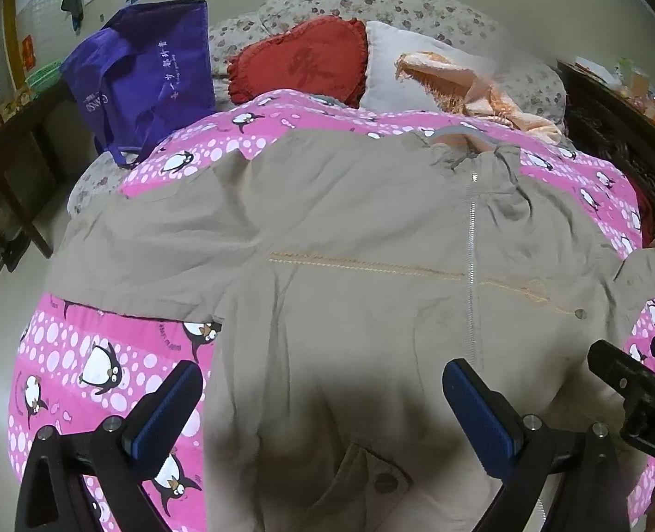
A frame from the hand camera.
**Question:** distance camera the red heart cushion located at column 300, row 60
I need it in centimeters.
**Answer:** 62.6 centimeters

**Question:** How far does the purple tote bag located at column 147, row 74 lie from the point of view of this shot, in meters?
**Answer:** 0.377 meters

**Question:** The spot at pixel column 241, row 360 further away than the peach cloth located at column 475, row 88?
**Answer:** No

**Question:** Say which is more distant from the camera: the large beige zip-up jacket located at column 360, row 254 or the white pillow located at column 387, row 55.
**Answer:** The white pillow

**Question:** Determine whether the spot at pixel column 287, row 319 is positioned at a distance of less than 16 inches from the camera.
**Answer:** Yes

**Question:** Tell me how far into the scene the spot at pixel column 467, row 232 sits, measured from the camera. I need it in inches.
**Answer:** 10.5 inches

